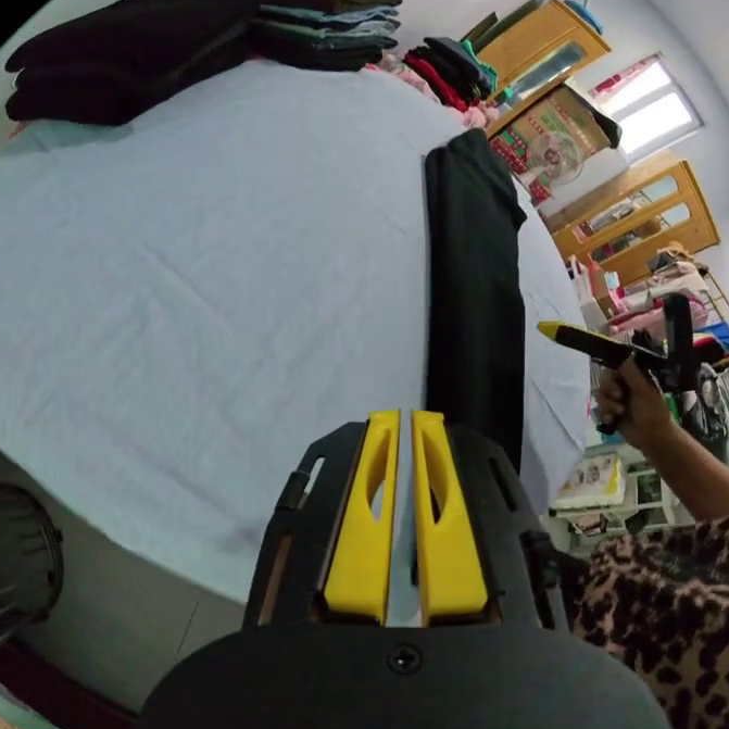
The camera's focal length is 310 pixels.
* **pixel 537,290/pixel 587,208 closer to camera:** pixel 537,290
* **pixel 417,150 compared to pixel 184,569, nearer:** pixel 184,569
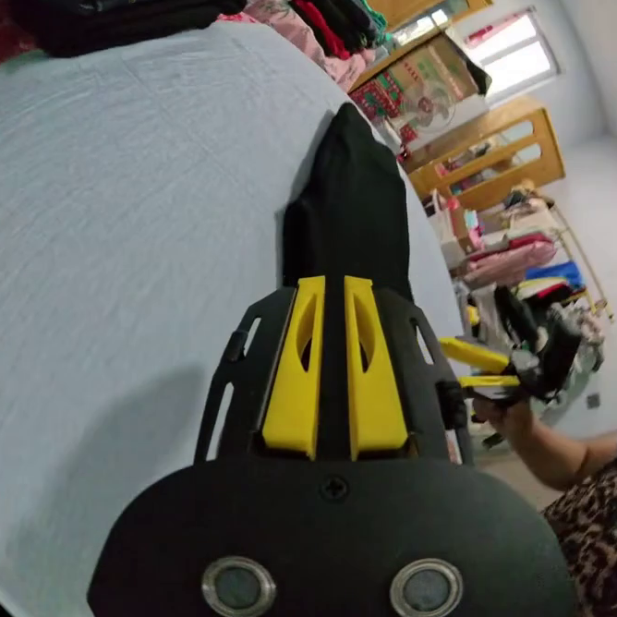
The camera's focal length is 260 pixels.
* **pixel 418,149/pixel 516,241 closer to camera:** pixel 516,241
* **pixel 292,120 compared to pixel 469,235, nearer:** pixel 292,120
